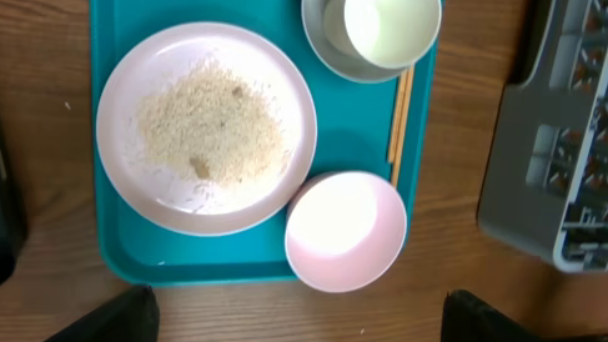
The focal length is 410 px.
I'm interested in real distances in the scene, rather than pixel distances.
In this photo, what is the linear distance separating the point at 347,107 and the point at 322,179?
7.7 cm

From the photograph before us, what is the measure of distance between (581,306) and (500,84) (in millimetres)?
346

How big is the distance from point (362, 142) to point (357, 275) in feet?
0.432

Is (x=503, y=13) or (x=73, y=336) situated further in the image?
(x=503, y=13)

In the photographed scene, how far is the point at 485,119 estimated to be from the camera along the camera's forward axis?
44.0 centimetres

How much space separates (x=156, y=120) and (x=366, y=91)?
197 millimetres

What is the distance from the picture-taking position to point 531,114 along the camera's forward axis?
40.1 centimetres

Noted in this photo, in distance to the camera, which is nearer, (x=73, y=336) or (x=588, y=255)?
(x=73, y=336)

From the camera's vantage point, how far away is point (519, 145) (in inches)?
16.29

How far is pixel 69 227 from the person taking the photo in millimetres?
362

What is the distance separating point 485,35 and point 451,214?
0.642 ft

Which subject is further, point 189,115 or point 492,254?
point 492,254

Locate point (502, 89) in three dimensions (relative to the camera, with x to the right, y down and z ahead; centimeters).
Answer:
(21.5, -8.9, 43.5)

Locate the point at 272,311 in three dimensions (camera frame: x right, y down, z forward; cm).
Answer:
(-3.3, 15.0, 43.7)

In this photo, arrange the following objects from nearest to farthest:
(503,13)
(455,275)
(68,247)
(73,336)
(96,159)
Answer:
(73,336)
(96,159)
(68,247)
(503,13)
(455,275)

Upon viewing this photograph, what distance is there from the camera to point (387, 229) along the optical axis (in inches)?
16.18

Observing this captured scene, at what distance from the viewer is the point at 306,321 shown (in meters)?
0.451

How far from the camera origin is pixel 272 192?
0.392 metres

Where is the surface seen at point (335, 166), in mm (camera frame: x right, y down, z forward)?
(31, -5, 407)

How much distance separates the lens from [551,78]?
1.250ft

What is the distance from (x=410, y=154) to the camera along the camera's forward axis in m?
0.414

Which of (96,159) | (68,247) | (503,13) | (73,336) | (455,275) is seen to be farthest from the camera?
(455,275)

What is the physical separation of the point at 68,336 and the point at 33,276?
36.9 centimetres
